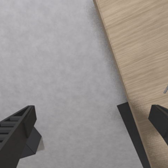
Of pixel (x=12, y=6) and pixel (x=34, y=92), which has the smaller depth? pixel (x=12, y=6)
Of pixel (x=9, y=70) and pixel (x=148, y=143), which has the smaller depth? pixel (x=148, y=143)
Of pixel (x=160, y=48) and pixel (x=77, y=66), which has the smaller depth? pixel (x=160, y=48)
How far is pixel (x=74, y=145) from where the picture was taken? 152.6 cm
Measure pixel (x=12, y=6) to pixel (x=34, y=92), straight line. 71.8 cm
